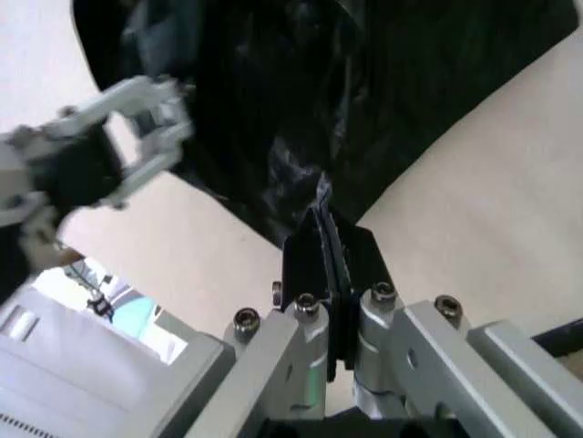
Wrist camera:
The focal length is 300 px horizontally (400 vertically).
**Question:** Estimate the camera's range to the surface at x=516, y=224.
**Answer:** It's 0.364 metres away.

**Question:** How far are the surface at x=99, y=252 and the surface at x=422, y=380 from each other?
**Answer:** roughly 0.622 metres

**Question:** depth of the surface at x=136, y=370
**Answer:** That's 1.061 metres.

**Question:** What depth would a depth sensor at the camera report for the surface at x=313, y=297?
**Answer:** I'd estimate 0.096 metres.

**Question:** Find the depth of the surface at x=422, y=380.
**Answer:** Looks like 0.072 metres.

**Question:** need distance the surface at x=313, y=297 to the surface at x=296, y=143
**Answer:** Looks like 0.219 metres.

